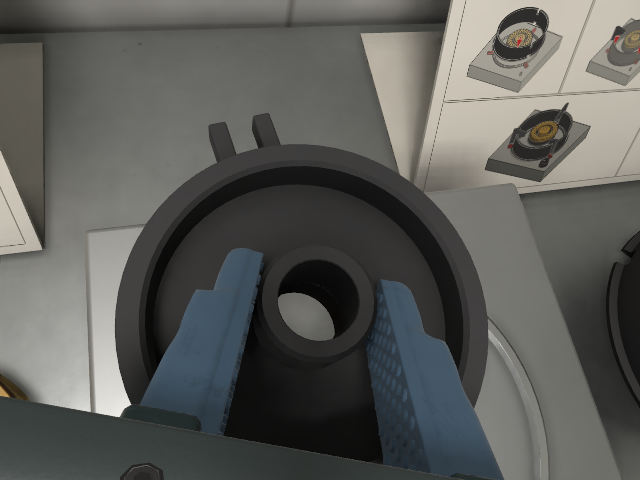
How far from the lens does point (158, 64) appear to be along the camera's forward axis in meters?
0.426

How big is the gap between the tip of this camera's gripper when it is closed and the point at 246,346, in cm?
2.9

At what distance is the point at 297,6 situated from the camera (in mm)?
453

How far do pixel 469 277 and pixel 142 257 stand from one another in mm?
106

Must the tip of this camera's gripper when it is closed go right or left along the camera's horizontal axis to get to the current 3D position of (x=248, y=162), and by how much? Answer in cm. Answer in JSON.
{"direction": "left", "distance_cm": 2.3}

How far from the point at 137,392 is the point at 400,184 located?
10.7cm

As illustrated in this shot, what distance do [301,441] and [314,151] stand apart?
96 millimetres

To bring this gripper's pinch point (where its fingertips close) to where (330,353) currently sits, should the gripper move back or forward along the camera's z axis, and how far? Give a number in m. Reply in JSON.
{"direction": "back", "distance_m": 0.019}

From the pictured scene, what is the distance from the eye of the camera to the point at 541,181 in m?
0.433

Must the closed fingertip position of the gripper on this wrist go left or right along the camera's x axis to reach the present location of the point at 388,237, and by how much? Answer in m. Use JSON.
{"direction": "right", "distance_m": 0.027}

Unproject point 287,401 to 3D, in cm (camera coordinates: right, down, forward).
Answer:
(-1.0, 5.2, 15.2)

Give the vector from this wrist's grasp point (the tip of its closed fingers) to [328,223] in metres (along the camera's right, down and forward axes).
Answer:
(0.005, -0.023, 0.024)

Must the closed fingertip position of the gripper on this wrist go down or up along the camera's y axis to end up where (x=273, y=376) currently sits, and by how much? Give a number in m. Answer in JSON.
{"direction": "down", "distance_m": 0.027}

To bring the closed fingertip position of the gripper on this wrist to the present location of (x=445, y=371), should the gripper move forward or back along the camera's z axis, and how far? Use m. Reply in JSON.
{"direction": "back", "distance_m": 0.041}

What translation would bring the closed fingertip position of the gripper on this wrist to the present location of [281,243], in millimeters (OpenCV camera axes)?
(-12, -15, 18)

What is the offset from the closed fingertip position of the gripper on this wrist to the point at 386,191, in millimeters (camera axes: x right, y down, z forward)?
(25, -34, 16)

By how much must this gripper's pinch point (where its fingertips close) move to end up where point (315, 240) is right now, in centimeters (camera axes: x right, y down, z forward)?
(0.0, -1.7, 2.1)

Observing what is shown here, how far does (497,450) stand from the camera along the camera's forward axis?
28.2cm

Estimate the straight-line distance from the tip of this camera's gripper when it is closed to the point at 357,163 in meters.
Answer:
0.049

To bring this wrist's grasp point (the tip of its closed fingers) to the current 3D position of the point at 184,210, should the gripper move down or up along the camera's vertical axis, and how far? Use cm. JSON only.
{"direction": "up", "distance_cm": 2.6}
